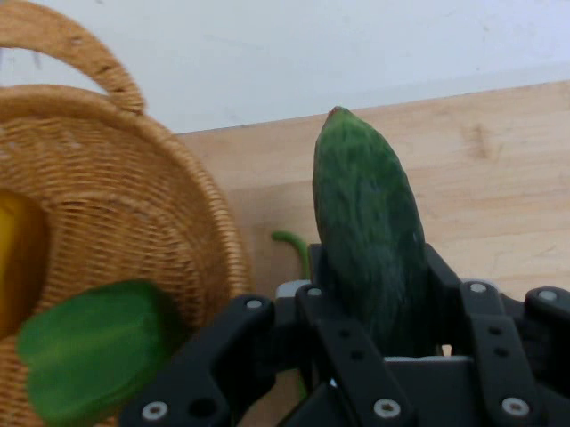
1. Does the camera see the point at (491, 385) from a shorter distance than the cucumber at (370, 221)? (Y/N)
Y
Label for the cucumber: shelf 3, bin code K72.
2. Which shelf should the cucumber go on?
The cucumber should go on shelf 3.
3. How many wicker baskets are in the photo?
There is one wicker basket.
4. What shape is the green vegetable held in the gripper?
It is long and rounded, narrowing towards the tip.
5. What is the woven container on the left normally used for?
Holding or carrying things
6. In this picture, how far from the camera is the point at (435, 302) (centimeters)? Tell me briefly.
The point at (435, 302) sits about 15.8 centimeters away.
